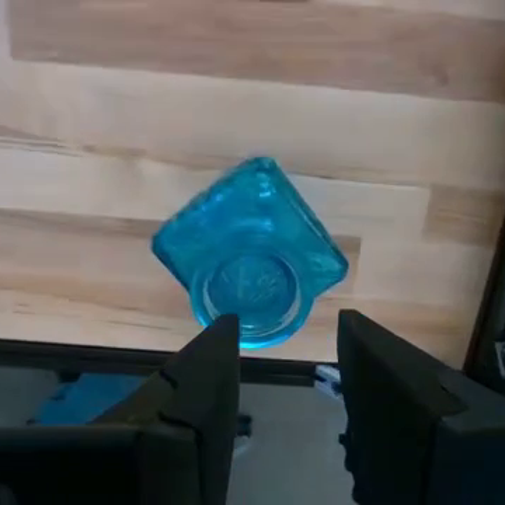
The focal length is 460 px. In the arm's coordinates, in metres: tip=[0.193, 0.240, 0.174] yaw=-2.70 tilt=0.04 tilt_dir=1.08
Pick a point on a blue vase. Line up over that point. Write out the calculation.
Blue vase: at (244, 246)
Spot straight below the gripper: (278, 218)
Error right in the picture ≈ -0.014 m
Error up in the picture ≈ -0.008 m
Picture right, in the arm's axes = (cos(yaw), sin(yaw)) = (cos(-2.70), sin(-2.70)) = (-0.904, -0.427)
Picture up, in the arm's axes = (-sin(yaw), cos(yaw)) = (0.427, -0.904)
Move = error right * picture right + error up * picture up = -0.014 * (-0.904, -0.427) + (-0.008) * (0.427, -0.904) = (0.009, 0.013) m
Target = tip + move = (0.193, 0.240) + (0.009, 0.013) = (0.202, 0.253) m
Length of the move = sqrt(0.009^2 + 0.013^2) = 0.016 m
Already lined up (within 0.02 m)? 0.016 < 0.02, so yes
